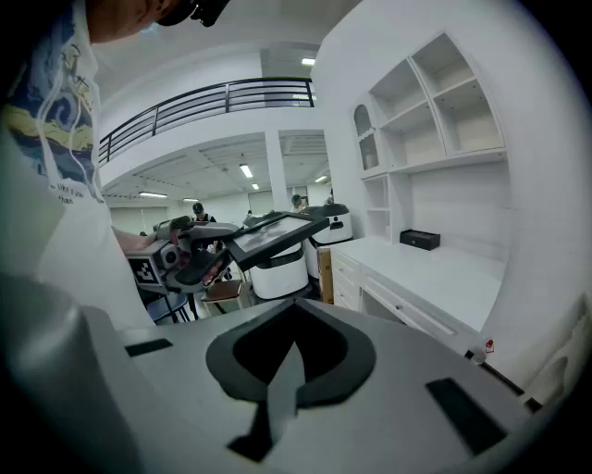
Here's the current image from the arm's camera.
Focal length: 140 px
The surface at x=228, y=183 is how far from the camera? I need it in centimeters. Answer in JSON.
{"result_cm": 418.4}
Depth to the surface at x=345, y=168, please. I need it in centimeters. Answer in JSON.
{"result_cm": 168.9}
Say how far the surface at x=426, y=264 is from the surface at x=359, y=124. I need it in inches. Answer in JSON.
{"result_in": 42.5}
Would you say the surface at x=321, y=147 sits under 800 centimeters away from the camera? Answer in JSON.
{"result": true}
